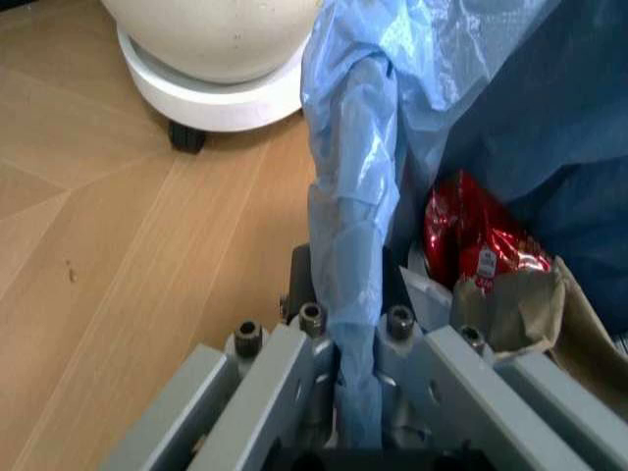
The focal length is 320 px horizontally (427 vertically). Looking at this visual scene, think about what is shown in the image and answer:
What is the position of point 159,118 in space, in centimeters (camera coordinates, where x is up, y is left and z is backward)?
(16.5, 28.0, -58.2)

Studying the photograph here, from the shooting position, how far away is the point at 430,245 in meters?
0.23

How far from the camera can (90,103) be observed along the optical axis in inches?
23.31

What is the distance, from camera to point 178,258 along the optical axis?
1.584 ft

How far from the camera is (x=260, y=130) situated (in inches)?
22.78

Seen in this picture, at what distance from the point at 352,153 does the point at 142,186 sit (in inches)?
20.90

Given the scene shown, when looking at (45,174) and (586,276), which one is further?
(45,174)

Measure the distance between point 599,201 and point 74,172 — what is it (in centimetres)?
67.4

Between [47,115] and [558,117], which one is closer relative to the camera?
[558,117]

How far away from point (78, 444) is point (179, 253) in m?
0.21

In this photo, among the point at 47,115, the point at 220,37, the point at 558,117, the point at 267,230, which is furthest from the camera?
the point at 47,115

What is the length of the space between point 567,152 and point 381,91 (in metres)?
0.15

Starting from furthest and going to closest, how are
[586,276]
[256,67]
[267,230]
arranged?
[267,230]
[256,67]
[586,276]

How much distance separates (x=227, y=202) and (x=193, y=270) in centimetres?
9.9

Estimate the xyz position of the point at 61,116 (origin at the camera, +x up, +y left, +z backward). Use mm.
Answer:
(168, 461, -580)

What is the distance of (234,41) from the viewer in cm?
39.8

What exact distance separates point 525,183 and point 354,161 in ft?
0.54

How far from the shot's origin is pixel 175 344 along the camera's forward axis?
43.5 centimetres

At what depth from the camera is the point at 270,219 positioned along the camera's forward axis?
20.14 inches

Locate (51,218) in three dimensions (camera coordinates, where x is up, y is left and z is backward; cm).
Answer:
(2.3, 41.5, -50.2)

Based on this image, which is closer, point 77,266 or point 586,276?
point 586,276

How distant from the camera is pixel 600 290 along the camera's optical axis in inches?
7.59

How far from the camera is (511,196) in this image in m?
0.21
